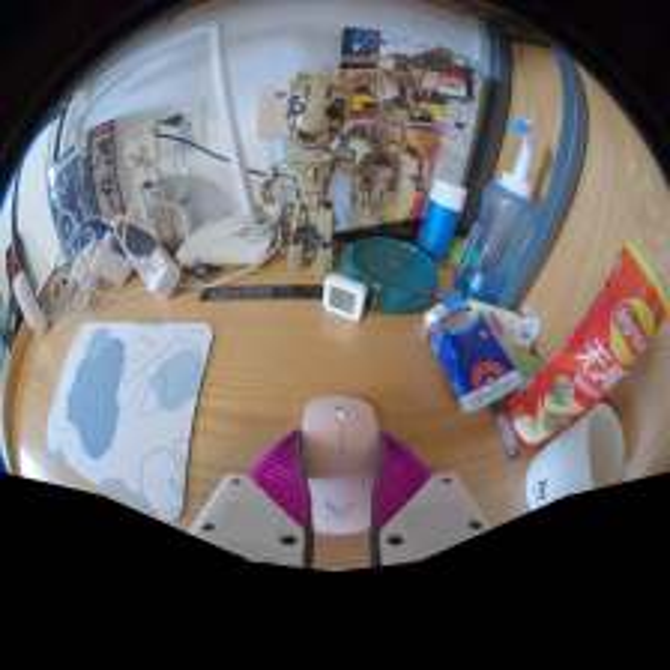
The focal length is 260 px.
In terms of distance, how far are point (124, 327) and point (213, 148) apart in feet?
1.004

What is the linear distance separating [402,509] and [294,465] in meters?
0.055

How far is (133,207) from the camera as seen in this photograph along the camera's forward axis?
34.9 cm

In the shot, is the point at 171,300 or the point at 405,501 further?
the point at 171,300

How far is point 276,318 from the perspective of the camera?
28.3 cm

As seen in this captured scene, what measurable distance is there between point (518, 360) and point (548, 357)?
0.053m

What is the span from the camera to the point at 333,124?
19.5cm

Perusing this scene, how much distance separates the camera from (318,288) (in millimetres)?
319

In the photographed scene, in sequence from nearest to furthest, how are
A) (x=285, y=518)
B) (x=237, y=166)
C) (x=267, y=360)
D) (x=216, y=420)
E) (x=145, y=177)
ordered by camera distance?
1. (x=285, y=518)
2. (x=216, y=420)
3. (x=267, y=360)
4. (x=237, y=166)
5. (x=145, y=177)

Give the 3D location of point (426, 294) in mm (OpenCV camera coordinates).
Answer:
(103, -45, 283)

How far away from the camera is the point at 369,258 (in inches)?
12.39

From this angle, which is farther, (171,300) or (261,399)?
(171,300)

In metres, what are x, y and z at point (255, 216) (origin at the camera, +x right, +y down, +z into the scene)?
(-0.115, -0.169, 0.338)

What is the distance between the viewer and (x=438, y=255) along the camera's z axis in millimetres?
348

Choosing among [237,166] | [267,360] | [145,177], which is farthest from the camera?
[145,177]

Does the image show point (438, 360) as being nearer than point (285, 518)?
No

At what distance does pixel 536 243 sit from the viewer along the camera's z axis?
8.75 inches

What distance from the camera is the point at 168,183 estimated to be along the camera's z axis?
270 millimetres

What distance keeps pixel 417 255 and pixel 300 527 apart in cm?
33.2

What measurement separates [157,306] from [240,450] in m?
0.227

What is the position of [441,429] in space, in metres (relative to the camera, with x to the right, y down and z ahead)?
(0.095, 0.085, 0.210)

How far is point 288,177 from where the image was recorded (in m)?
0.346
